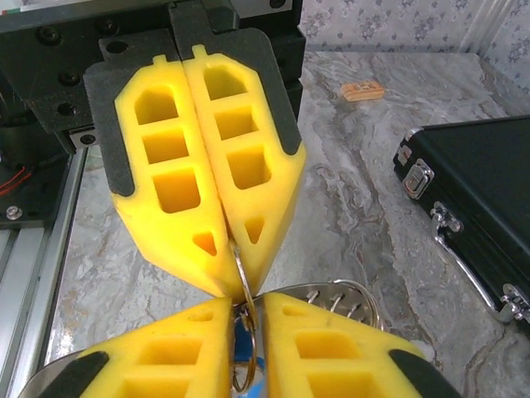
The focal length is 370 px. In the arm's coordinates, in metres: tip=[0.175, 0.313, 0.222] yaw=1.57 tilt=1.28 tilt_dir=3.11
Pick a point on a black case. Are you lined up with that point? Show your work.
Black case: at (472, 173)
Spot straight below the gripper: (249, 312)
Error right in the picture ~ 0.236 m
Error up in the picture ~ 0.216 m
Picture right, in the arm's axes = (cos(yaw), sin(yaw)) = (cos(1.57), sin(1.57)) = (0.001, 1.000)
Picture up, in the arm's axes = (-sin(yaw), cos(yaw)) = (-1.000, 0.001)
Move = error right * picture right + error up * picture up = 0.236 * (0.001, 1.000) + 0.216 * (-1.000, 0.001) = (-0.216, 0.236) m
Goal = tip + move = (0.175, 0.313) + (-0.216, 0.236) = (-0.041, 0.549) m
Distance to move = sqrt((-0.216)**2 + 0.236**2) = 0.320 m
Lined up (within 0.02 m)? 0.320 >= 0.02, so no
